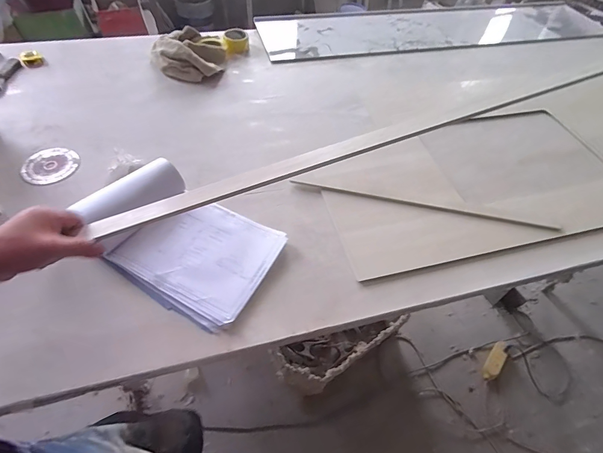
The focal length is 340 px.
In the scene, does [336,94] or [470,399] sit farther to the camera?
[470,399]

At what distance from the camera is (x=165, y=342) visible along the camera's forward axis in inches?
23.66

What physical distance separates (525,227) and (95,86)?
1.272 m

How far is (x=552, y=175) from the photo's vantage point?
0.885 metres

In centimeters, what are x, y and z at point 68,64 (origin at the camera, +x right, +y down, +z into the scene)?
(-78.2, -54.3, 114.9)

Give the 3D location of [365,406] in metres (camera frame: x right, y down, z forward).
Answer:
(0.260, 0.732, 1.389)

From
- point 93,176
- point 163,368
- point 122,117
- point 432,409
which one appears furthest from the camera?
point 432,409

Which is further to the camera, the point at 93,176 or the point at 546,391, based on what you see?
the point at 546,391

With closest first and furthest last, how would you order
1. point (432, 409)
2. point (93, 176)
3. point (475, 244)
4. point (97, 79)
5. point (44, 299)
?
point (44, 299) < point (475, 244) < point (93, 176) < point (97, 79) < point (432, 409)

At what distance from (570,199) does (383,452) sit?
108.2 centimetres

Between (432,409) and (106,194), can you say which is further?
(432,409)

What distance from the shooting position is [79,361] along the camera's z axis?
1.862 ft

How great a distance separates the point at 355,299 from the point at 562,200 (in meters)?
0.602

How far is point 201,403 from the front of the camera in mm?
1352

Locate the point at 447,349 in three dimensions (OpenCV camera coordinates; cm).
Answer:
(65.1, 54.9, 152.5)

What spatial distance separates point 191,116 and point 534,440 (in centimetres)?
176.4

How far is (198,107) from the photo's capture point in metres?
1.009

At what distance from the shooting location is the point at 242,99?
1038mm

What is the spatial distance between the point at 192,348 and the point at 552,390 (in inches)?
61.69

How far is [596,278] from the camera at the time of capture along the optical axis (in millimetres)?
1711

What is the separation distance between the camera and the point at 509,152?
925 millimetres

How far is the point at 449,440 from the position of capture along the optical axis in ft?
4.325

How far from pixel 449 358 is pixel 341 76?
125.2cm
